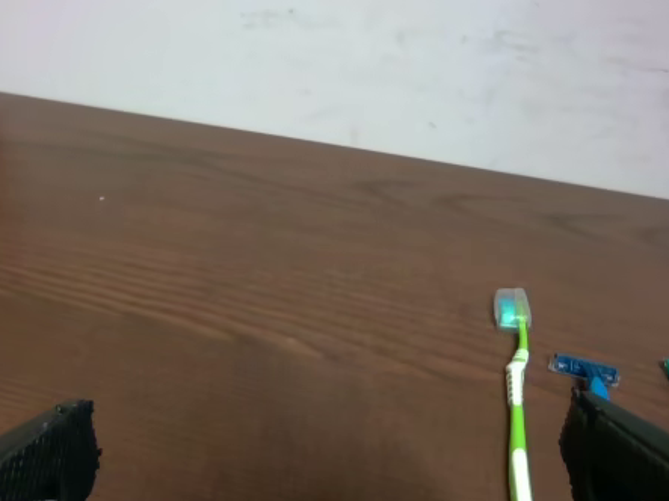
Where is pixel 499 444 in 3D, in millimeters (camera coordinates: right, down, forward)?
(94, 111, 281)

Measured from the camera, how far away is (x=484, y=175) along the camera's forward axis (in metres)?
0.587

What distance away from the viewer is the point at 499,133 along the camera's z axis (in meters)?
0.578

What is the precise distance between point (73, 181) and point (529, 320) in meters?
0.432

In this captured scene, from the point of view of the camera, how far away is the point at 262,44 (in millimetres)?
564

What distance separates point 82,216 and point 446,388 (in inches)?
13.24

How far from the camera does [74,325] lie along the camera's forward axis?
0.320m

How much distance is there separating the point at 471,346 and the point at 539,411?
0.061 metres

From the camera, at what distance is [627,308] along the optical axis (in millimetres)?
402

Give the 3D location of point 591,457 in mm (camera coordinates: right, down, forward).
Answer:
(39, 31, 74)

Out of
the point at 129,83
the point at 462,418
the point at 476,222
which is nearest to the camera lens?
the point at 462,418

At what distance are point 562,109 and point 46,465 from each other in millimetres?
596

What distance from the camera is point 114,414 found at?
0.878 feet

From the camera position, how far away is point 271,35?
557 mm

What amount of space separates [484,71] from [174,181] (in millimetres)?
356

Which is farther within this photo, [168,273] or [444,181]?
[444,181]

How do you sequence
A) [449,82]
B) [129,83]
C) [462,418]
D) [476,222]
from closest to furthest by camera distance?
[462,418] → [476,222] → [449,82] → [129,83]

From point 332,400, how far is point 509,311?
152mm

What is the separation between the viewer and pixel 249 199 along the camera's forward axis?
48.0 cm

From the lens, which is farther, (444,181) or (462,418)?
(444,181)

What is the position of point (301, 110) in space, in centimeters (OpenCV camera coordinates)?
(-4.1, -17.1, 60.1)

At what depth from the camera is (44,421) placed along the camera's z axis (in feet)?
0.257

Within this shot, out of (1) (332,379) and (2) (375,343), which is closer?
(1) (332,379)
